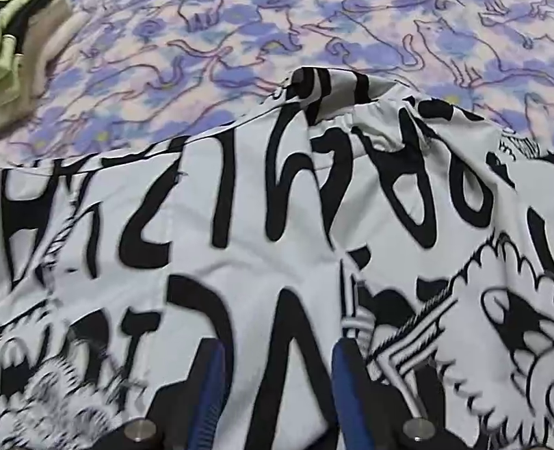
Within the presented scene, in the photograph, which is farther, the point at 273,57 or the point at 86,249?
the point at 273,57

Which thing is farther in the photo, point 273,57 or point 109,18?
point 109,18

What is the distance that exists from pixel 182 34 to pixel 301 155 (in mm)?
257

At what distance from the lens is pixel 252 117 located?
0.297m

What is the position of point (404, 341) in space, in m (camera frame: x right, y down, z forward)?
(0.074, 0.067, 0.227)

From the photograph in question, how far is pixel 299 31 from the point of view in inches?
15.75

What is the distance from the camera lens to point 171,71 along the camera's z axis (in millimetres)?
394

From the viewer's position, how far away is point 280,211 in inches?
10.32

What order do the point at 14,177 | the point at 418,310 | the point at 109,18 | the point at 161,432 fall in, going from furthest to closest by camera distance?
the point at 109,18, the point at 14,177, the point at 418,310, the point at 161,432

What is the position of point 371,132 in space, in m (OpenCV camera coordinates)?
(0.067, -0.066, 0.288)

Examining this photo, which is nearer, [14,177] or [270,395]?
[270,395]

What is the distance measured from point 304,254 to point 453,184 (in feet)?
0.384

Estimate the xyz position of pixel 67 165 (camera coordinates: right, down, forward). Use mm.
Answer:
(-173, -51, 312)

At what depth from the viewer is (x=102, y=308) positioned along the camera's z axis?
24.2 cm

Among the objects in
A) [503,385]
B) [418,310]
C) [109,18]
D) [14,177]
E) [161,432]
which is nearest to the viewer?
[161,432]

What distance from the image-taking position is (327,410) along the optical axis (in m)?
0.201

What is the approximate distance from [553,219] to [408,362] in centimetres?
14.2

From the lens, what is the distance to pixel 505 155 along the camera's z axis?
0.924 feet

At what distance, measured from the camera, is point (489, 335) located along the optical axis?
21.6 centimetres

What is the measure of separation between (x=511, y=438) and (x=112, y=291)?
25.2 cm

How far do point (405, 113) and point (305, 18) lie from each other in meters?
0.207

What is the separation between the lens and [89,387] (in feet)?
0.714

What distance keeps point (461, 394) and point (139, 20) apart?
520 mm
